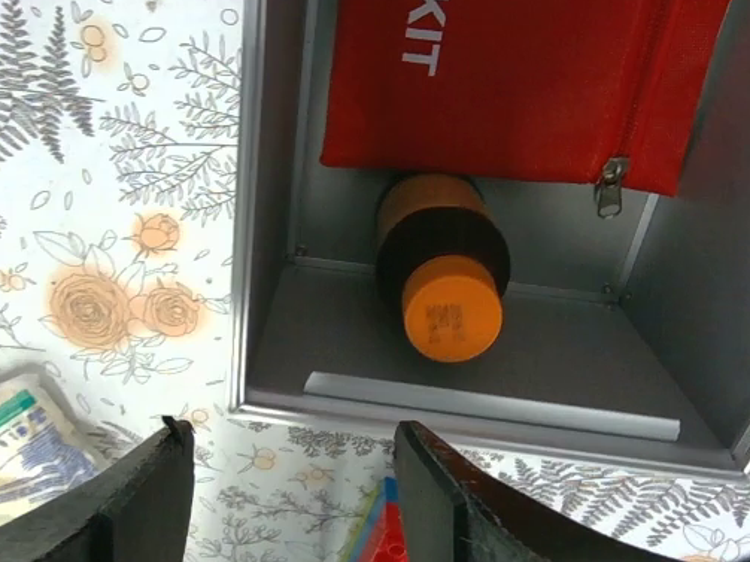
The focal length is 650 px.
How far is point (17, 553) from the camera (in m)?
0.07
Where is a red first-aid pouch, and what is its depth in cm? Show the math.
Pixel: (530, 85)
Endpoints: (333, 61), (700, 92)
Size in pixels = √((700 - 333)² + (92 - 61)²) = 368 px
Physical size ≈ 13.3 cm
Distance = focal length × physical size / size in pixels = 650 × 13.3 / 368 = 23.5 cm
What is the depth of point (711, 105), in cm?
24.1
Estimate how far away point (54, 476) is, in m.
0.34
